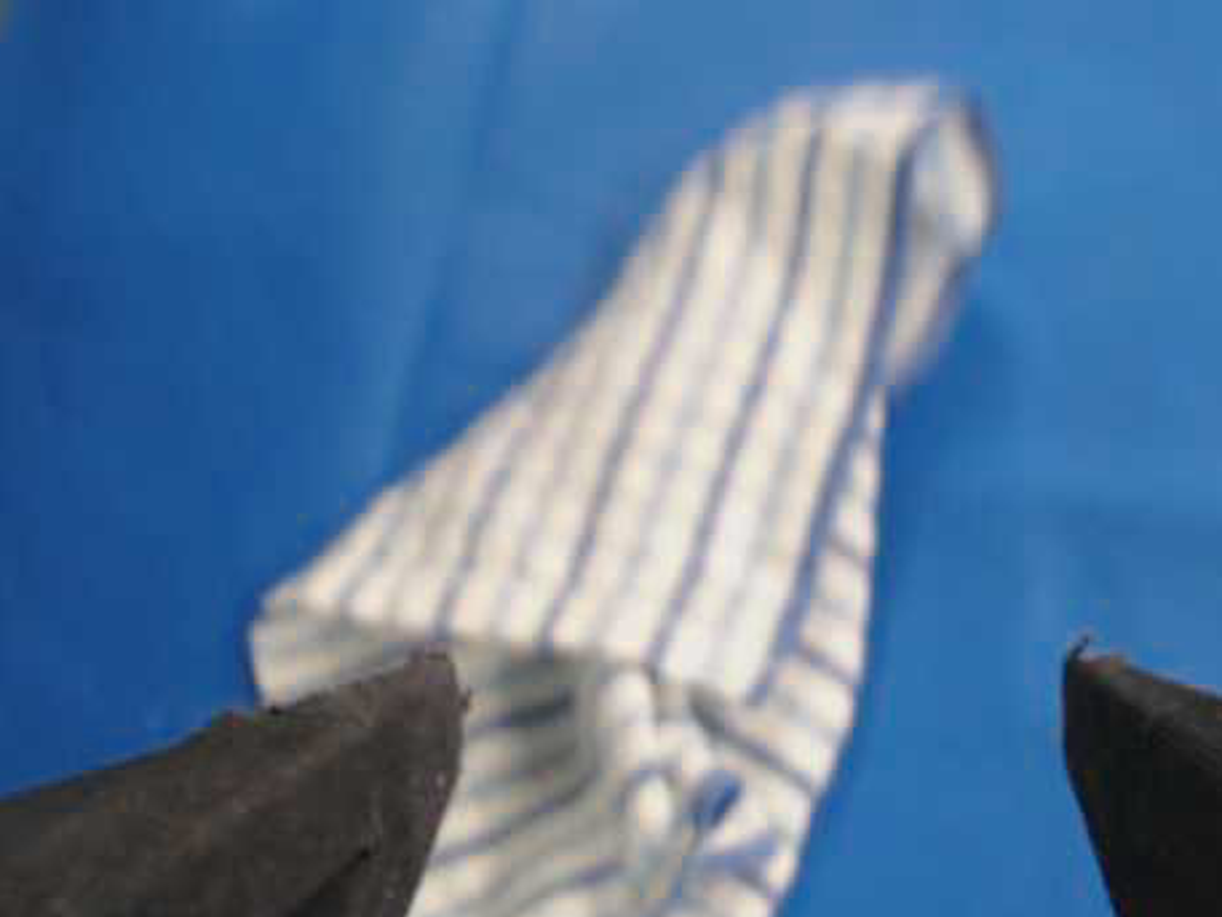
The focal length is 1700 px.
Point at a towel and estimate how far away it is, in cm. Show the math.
Pixel: (635, 554)
Opposite edges: (384, 494), (863, 672)
Size in pixels = sqrt((863 - 384)^2 + (672 - 494)^2) = 511 px
True size: about 13.5 cm
Depth = focal length * true size / size in pixels = 1700 * 13.5 / 511 = 44.9 cm
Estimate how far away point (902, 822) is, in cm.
41.8
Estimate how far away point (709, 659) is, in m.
0.420
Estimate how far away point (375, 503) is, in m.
0.449
